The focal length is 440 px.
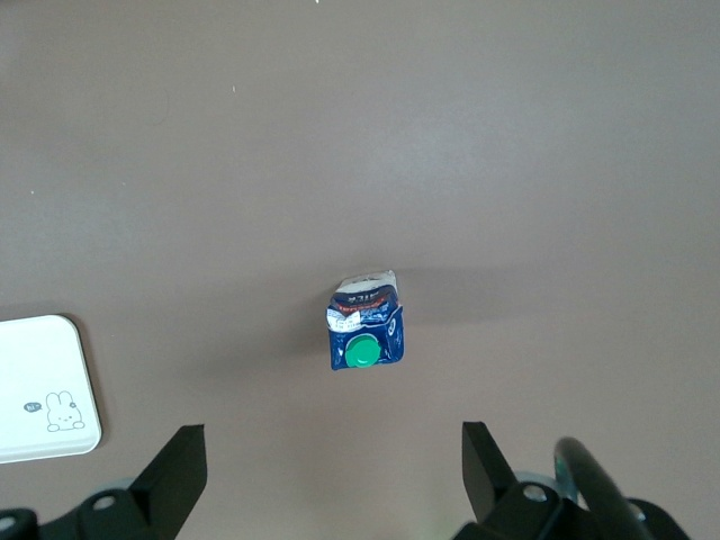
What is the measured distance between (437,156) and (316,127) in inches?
6.53

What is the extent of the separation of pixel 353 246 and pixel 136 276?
1.043ft

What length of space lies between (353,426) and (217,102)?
1.634ft

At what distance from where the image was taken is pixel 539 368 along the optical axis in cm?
62.2

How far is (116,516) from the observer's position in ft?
0.321

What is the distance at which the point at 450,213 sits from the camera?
593mm

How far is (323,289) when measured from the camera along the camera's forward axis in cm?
61.8

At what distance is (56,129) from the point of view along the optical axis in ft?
1.966

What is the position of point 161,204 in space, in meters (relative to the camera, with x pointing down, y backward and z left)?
(-0.095, -0.609, 0.283)

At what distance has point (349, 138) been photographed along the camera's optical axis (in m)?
0.584

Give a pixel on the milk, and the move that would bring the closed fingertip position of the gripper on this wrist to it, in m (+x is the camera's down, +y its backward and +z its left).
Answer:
(362, 334), offset (0.000, -0.254, -0.011)

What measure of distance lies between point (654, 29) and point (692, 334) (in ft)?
1.343

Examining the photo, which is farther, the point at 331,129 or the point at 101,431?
the point at 101,431

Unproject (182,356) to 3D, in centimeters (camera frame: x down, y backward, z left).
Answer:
(12.5, -64.3, 26.7)

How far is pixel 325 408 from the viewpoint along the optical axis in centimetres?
64.6

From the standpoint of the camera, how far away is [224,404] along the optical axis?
0.652 metres

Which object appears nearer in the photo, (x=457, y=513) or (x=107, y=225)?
(x=107, y=225)
